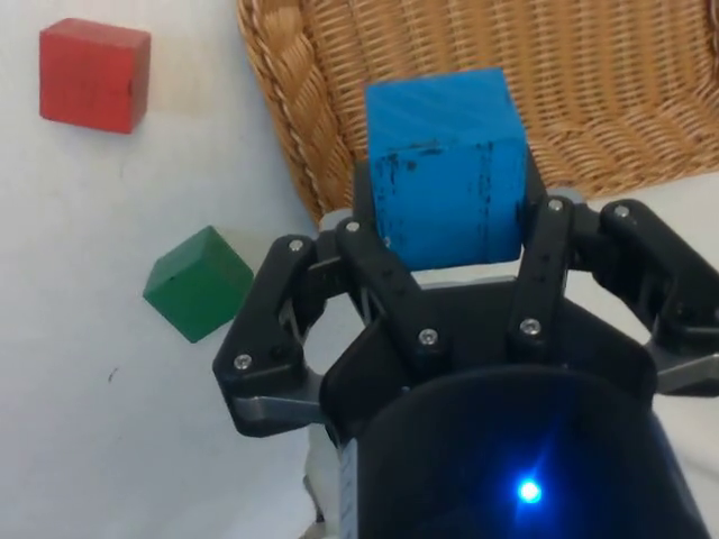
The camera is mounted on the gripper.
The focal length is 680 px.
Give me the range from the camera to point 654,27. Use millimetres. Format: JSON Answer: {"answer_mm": 420}
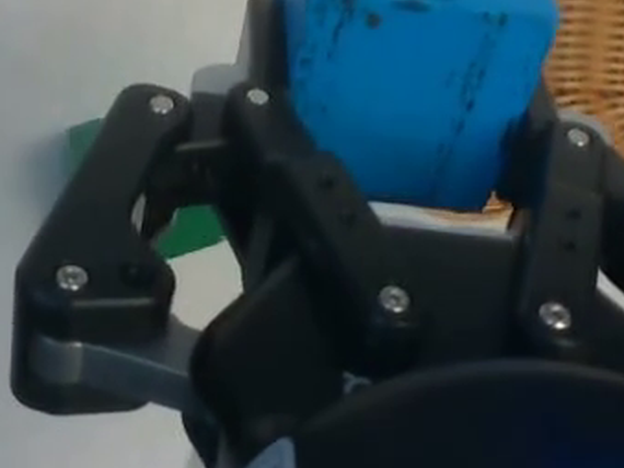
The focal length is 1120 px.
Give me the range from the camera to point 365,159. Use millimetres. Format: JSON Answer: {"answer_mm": 204}
